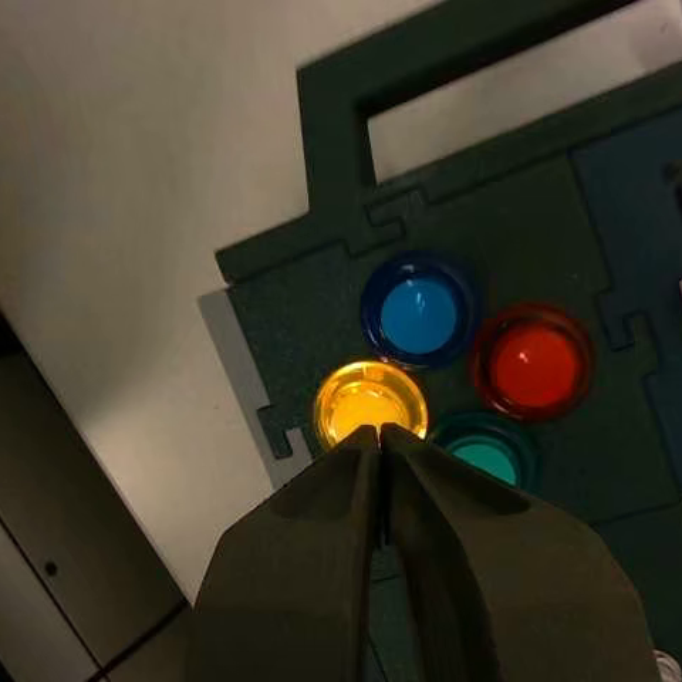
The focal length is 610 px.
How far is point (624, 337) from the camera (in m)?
0.163
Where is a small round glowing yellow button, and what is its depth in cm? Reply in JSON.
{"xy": [370, 402], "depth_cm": 17.5}
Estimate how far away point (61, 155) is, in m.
0.281
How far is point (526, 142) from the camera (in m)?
0.159
